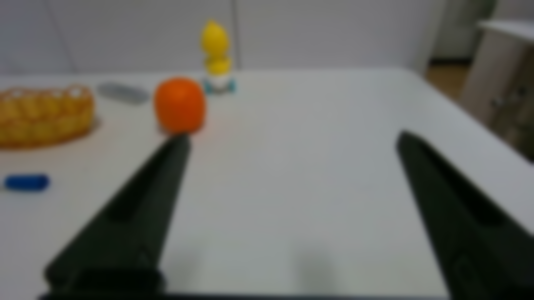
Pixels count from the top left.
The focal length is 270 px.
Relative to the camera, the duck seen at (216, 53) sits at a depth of 49.2 cm.
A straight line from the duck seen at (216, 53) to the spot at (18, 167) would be 33.3 cm long.
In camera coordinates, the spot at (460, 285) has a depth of 7.4 cm.
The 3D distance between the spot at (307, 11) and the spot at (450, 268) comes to 58.7 cm.
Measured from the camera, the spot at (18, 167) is 35.2 cm away.
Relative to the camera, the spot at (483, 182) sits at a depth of 30.1 cm.
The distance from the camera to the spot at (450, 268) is 7.8 cm.
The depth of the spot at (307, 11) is 56.7 cm.
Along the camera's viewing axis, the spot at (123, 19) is 60.1 cm out.
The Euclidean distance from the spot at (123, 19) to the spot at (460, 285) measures 72.1 cm.
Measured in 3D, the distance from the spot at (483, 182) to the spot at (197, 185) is 32.4 cm.
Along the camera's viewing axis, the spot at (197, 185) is 31.1 cm out.
